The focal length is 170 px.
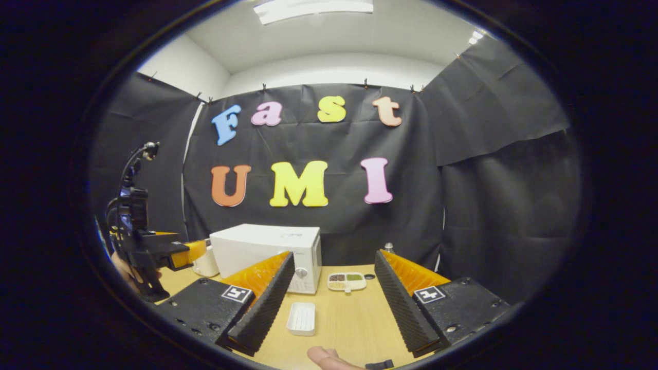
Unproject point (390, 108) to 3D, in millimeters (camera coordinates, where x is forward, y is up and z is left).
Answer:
(965, 633, -430)

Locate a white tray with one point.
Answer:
(302, 318)

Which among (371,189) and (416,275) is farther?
(371,189)

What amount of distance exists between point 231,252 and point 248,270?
49.8cm

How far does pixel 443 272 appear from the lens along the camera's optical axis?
0.723m

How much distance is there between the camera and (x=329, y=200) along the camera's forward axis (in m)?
0.908

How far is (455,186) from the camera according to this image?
0.736 m

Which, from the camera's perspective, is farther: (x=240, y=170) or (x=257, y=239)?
(x=240, y=170)

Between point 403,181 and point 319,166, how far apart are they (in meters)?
0.515

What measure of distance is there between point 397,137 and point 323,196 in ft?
2.026

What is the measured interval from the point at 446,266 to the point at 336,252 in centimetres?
72.6

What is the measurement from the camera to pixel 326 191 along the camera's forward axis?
0.916 metres

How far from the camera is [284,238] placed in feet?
1.819

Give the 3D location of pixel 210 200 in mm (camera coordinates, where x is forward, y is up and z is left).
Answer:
(886, -96, 805)

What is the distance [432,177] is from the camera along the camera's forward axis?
89.2cm

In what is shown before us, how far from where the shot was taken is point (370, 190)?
2.904 feet

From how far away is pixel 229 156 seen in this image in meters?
0.929

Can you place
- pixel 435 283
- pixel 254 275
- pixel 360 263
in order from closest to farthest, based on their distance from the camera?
pixel 435 283 → pixel 254 275 → pixel 360 263
